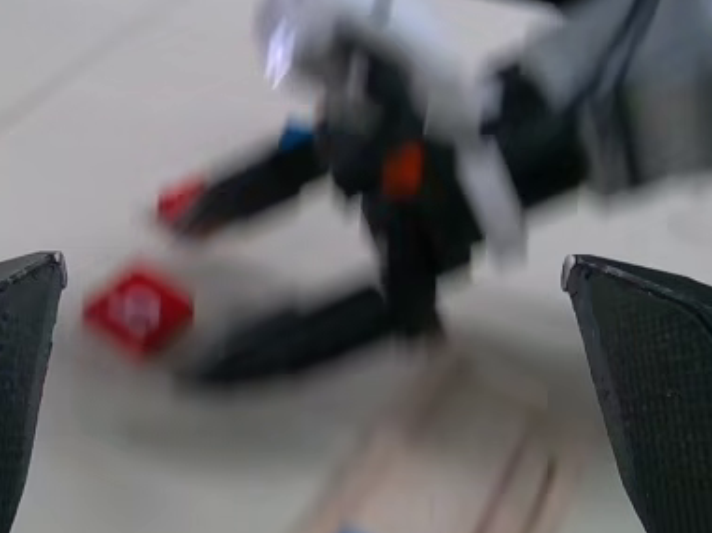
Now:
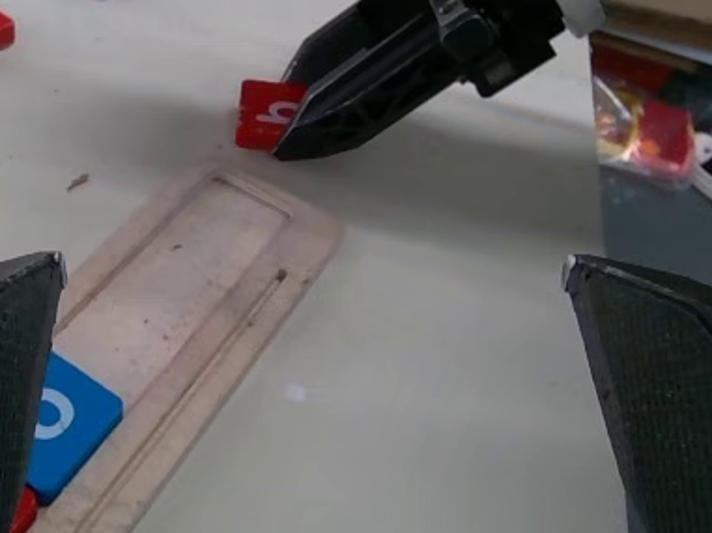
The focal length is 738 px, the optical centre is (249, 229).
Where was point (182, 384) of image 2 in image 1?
out of view
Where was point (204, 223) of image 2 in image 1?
[463, 412]
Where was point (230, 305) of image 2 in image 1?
[512, 501]
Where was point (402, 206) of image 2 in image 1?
hidden
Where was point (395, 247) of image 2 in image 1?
hidden
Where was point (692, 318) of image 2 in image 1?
on the gripper
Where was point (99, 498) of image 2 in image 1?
out of view
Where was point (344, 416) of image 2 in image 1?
out of view
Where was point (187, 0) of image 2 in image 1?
hidden
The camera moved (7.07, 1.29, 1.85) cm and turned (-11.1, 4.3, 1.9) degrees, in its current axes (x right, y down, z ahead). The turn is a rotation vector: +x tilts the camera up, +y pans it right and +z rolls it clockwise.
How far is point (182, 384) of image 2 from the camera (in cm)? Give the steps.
In image 1: out of view, so can't triangulate
Depth ≈ 20.6 cm
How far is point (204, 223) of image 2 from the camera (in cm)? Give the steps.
In image 1: (463, 412)
Lens distortion: small
Without the rotation = (463, 412) rotated by (11.1, -4.3, -1.9) degrees = (402, 258)
Parallax in x = 402 - 204 = 198 px
Pixels from centre = 402 - 249 = 153 px
Depth = (focal length * move right - pixels from centre * move ahead) / parallax = (738 * 7.07 - 153 * 1.85) / 198 = (5217.66 - 283.05) / 198 = 4934.61 / 198 = 24.9 cm
